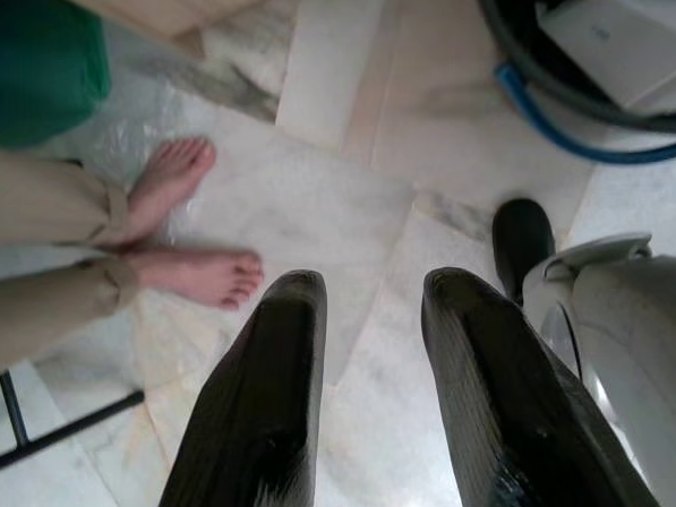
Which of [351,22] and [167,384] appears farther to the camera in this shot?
[167,384]

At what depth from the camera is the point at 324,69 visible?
25.70 inches

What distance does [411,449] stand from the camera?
26.12 inches

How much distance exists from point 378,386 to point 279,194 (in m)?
0.32

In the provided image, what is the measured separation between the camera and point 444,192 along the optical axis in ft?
2.04

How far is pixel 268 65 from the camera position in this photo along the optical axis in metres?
0.68

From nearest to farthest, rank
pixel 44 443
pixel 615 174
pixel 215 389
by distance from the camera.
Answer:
1. pixel 215 389
2. pixel 615 174
3. pixel 44 443

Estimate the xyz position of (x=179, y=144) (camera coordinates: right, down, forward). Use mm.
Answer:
(-251, -173, 721)

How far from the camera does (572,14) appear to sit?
44.7 centimetres

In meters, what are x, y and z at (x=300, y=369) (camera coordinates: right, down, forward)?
(-0.005, 0.016, 0.065)

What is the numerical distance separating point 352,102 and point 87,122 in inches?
18.66

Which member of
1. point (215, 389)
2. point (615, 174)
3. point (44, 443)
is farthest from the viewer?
point (44, 443)

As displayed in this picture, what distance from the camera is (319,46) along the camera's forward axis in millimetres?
651

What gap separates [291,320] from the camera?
73mm

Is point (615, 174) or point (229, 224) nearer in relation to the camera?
point (615, 174)

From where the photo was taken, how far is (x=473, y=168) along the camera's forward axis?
609 millimetres

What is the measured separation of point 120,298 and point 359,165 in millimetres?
387

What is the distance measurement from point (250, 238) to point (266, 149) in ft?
0.45

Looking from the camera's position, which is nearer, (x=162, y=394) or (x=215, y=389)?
(x=215, y=389)

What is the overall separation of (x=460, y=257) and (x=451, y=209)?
66 mm

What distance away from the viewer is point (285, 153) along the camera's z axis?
0.68m

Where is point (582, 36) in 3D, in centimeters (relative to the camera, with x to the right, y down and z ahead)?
(22.2, -19.7, 41.1)

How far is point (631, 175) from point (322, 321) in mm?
604
